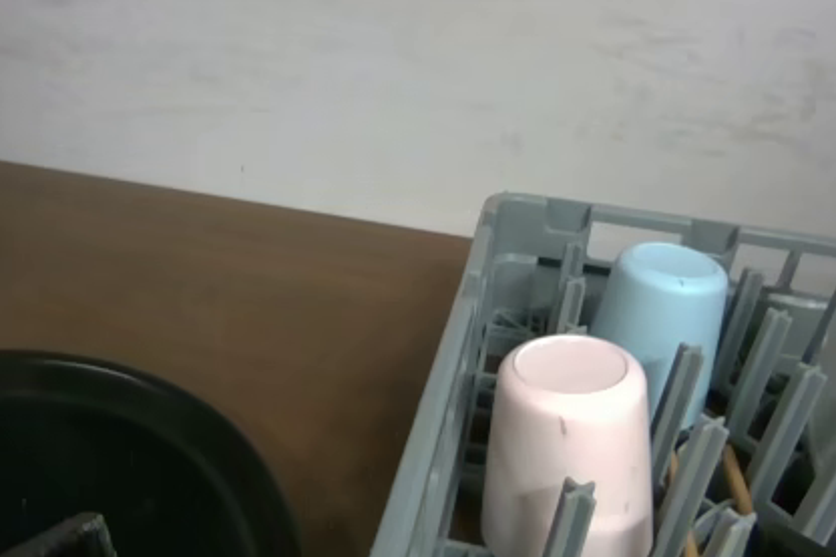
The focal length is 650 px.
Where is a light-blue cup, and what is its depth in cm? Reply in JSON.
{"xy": [660, 312], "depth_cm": 32.8}
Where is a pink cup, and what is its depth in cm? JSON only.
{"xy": [571, 405], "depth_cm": 23.7}
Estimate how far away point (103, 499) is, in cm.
31.0
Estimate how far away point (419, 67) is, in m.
0.574
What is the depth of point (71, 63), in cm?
64.3
